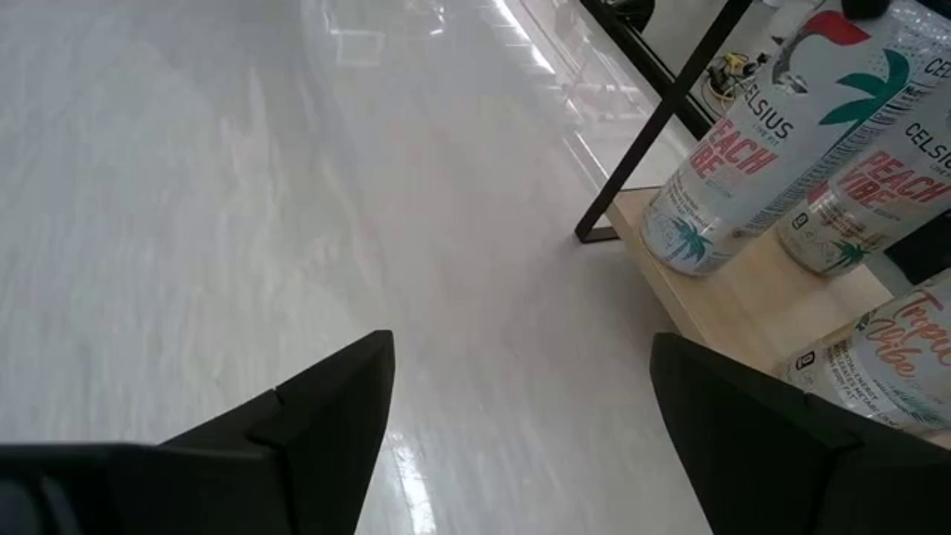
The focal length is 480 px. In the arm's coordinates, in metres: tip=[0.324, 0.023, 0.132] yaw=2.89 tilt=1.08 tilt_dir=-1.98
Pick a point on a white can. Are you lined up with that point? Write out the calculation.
White can: at (853, 72)
Where the gripper would land, going straight down: (416, 505)
Error right in the image ≈ 0.135 m
Error up in the image ≈ 0.130 m
Image right, in the arm's axes = (cos(yaw), sin(yaw)) = (cos(2.89), sin(2.89)) = (-0.969, 0.249)
Image up, in the arm's axes = (-sin(yaw), cos(yaw)) = (-0.249, -0.969)
Move = error right × image right + error up × image up = 0.135 × (-0.969, 0.249) + 0.130 × (-0.249, -0.969) = (-0.163, -0.092) m
Goal = tip + move = (0.324, 0.023) + (-0.163, -0.092) = (0.161, -0.069) m
Length of the move = √((-0.163)² + (-0.092)²) = 0.187 m
Lined up (within 0.02 m)? 0.187 ≥ 0.02, so no
